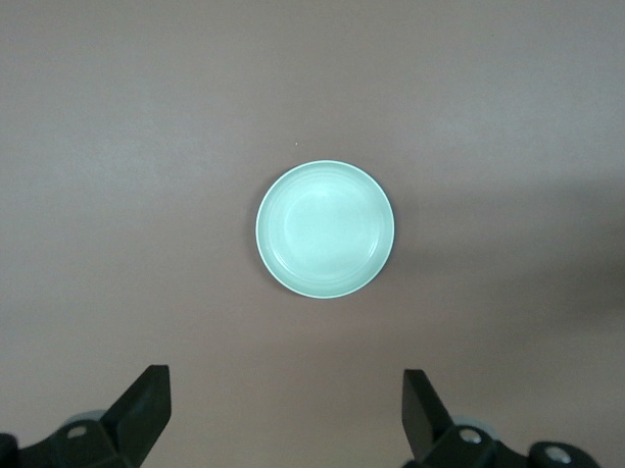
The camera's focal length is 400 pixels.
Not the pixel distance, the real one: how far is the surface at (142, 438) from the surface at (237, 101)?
45.9 cm
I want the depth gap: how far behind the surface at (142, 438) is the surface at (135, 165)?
40.3 cm
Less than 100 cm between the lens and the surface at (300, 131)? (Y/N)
Y
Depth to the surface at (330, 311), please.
55.2 cm
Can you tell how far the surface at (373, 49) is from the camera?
50.6 cm
